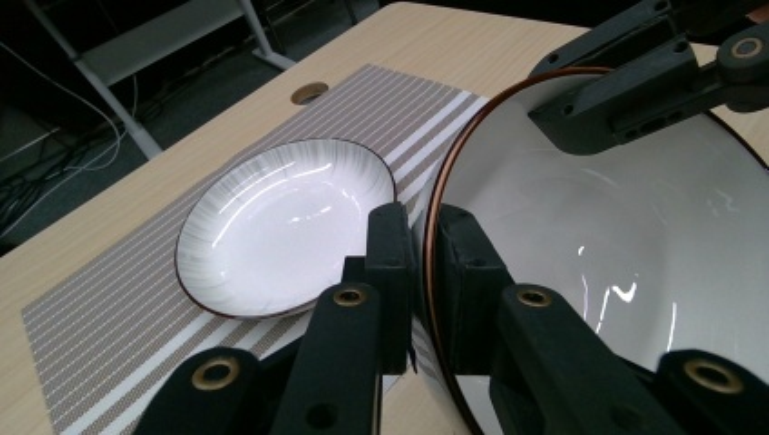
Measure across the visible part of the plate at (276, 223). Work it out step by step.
True size ≈ 17.8 cm
Edges: (203, 305), (361, 147)
Size in the image = √((361 - 203)² + (305 - 147)²) = 223 px
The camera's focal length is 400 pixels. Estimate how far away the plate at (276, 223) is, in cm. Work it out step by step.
Distance = focal length × true size / size in the image = 400 × 17.8 / 223 = 31.9 cm
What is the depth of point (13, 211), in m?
1.62
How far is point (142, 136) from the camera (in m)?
1.73
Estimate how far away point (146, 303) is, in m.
0.32
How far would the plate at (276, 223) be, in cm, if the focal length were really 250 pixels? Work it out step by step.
Distance = focal length × true size / size in the image = 250 × 17.8 / 223 = 20.0 cm
